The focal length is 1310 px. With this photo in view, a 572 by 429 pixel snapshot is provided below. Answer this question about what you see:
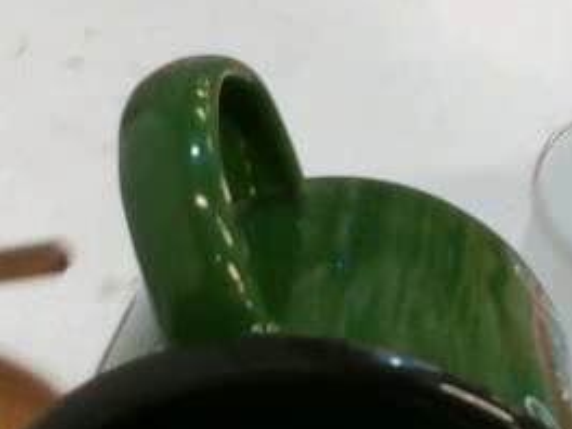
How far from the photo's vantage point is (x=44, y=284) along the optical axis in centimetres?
54.3

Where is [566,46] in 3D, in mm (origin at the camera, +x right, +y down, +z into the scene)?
(147, -88, 690)

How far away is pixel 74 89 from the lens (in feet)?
2.08

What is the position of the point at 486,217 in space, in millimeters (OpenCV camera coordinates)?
(91, 1, 590)

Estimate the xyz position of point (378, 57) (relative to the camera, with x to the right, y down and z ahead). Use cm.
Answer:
(4.7, -8.0, 67.2)

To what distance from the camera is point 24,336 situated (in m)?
0.52

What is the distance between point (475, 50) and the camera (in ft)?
2.24

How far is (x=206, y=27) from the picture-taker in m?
0.68

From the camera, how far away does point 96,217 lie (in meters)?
0.57

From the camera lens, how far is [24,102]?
0.62 metres

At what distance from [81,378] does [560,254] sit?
192 millimetres

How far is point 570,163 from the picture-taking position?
0.49m

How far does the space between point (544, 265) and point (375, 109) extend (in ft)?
0.67

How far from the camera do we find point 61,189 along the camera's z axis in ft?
1.92
